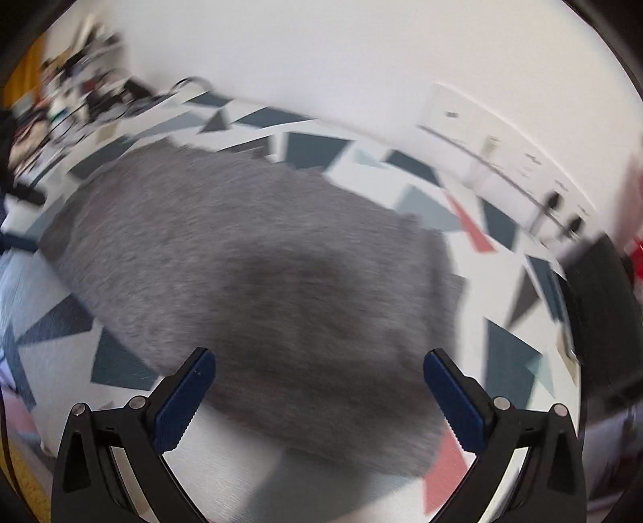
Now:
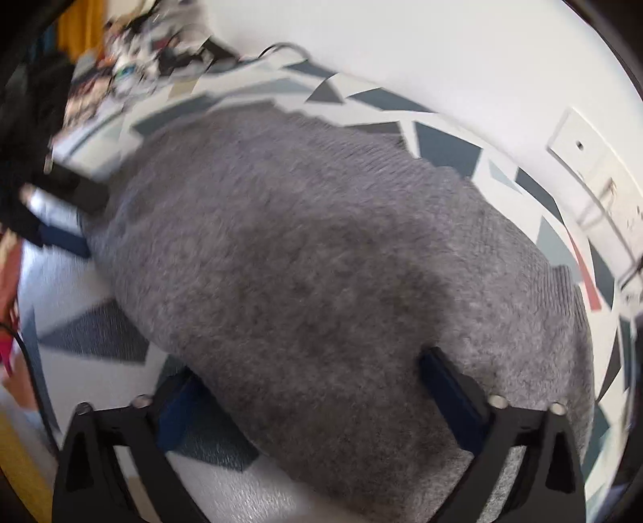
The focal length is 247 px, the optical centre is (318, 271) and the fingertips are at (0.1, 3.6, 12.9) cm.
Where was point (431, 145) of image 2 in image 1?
[296, 149]
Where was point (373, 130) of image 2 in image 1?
[244, 148]
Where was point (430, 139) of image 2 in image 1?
[301, 145]
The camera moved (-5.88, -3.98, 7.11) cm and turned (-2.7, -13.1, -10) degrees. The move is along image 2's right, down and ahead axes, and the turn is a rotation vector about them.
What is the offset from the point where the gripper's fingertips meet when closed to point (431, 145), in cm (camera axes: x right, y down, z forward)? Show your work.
Match in image 1: (296, 149)
Lens distortion: too large to triangulate
Estimated depth: about 24.1 cm
Right of the camera: about 13.2 cm
Down from the camera: about -14.8 cm
Offset = (right, down, depth) - fingertips = (13.2, -14.8, 24.1) - (0.1, 3.6, 12.9) = (13.1, -18.4, 11.2) cm
Would the fingertips close on that exact spot? no
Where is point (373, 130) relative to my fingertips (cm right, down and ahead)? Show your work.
Match in image 1: (244, 148)
Lens distortion: too large to triangulate
Estimated depth: about 24.1 cm
Right of the camera: about 6.2 cm
Down from the camera: about -16.0 cm
Offset = (right, down, depth) - fingertips = (6.2, -16.0, 24.1) - (0.1, 3.6, 12.9) = (6.1, -19.6, 11.2) cm
Would the fingertips close on that exact spot? no
